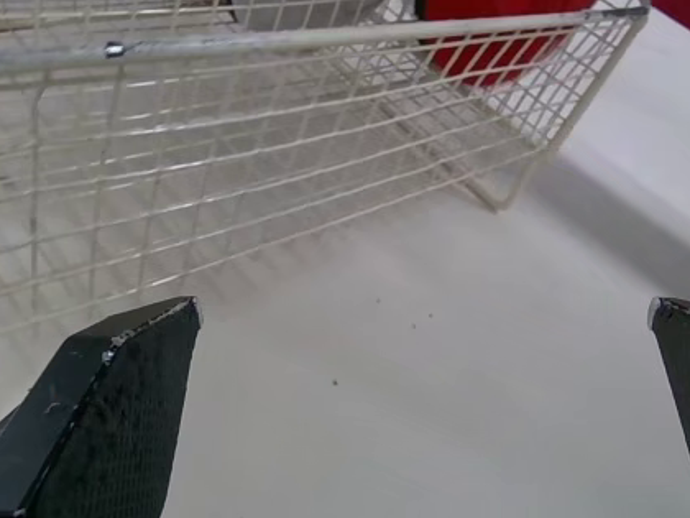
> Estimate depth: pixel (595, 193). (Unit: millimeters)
340 mm
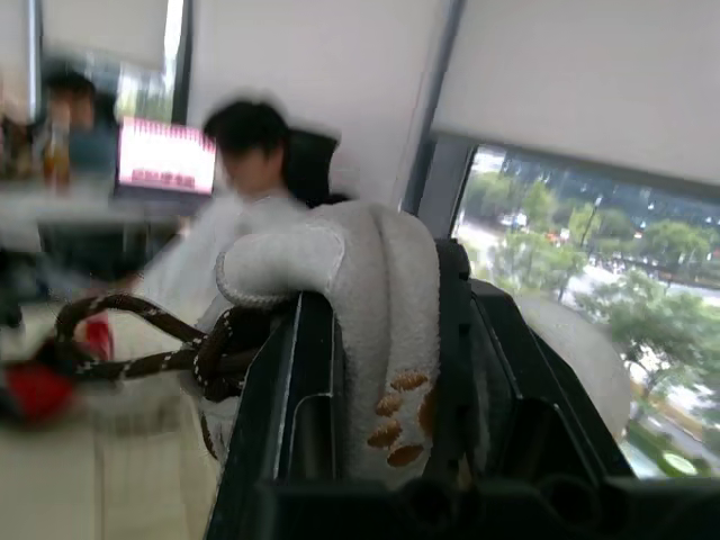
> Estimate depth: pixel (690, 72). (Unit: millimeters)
690 mm
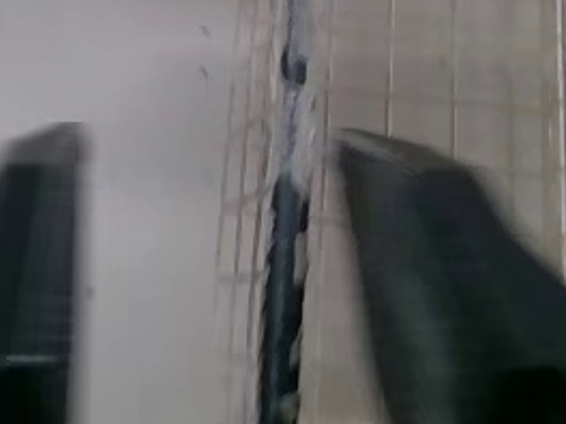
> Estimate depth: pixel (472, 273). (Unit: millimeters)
74 mm
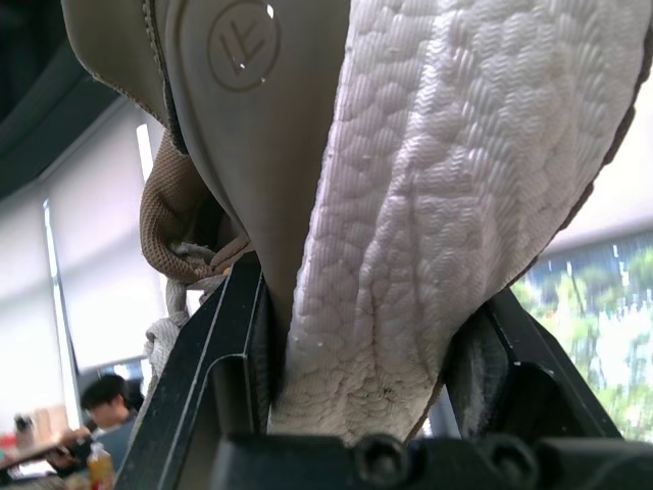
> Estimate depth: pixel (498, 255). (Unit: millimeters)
64 mm
